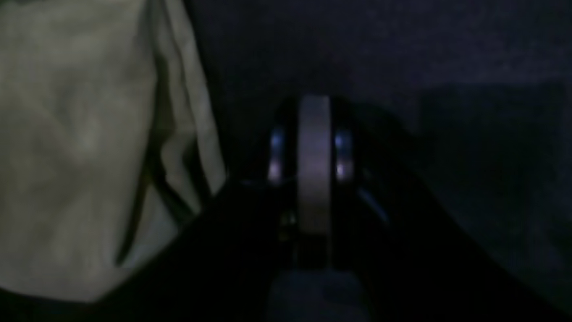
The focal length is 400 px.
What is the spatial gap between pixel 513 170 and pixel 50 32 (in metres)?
0.171

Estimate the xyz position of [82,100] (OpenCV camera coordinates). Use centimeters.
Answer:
(-7.7, -2.3, 15.9)

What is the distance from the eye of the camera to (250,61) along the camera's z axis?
145 mm

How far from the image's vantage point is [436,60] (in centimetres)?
12.2

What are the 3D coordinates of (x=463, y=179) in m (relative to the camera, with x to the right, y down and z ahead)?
(0.061, 0.006, 0.132)

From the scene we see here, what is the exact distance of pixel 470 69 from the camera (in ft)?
0.390

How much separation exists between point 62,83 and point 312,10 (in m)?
0.099

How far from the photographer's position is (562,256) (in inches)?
5.06

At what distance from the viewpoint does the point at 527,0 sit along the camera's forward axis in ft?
0.352

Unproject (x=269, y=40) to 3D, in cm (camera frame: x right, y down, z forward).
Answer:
(-0.5, -4.2, 13.9)

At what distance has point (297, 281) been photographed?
0.566ft

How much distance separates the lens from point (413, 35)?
0.399 ft

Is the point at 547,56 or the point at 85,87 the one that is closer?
the point at 547,56

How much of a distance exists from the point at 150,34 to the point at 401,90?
9.0cm

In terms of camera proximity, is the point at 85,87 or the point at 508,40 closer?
the point at 508,40

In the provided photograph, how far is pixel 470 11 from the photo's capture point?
0.114m

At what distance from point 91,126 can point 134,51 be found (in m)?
0.036

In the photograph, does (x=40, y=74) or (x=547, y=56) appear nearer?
(x=547, y=56)

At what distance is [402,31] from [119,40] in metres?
0.099

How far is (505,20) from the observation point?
11.1cm

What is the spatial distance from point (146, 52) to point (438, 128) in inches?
4.16
